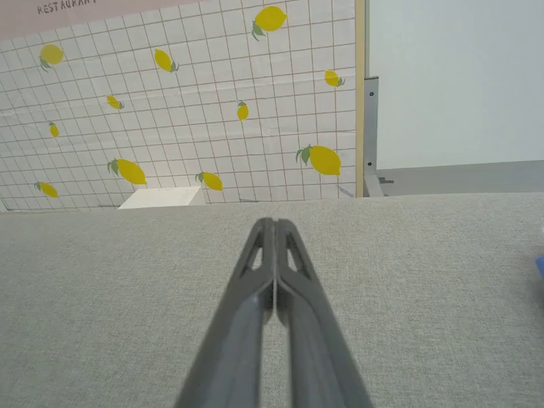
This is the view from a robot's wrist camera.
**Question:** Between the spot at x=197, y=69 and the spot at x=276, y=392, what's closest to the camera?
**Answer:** spot at x=276, y=392

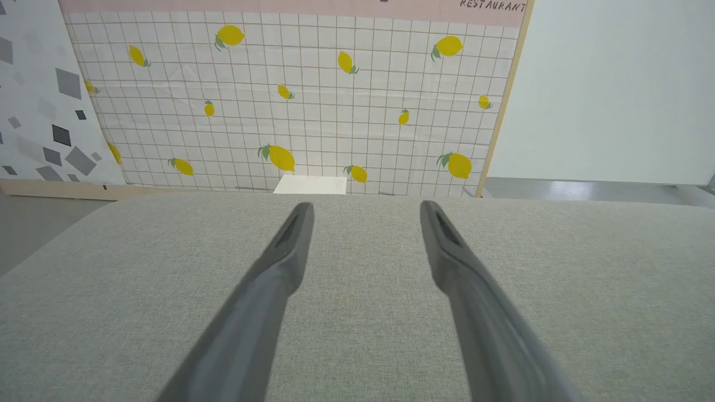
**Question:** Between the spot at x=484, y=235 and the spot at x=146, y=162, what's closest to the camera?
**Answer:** spot at x=484, y=235

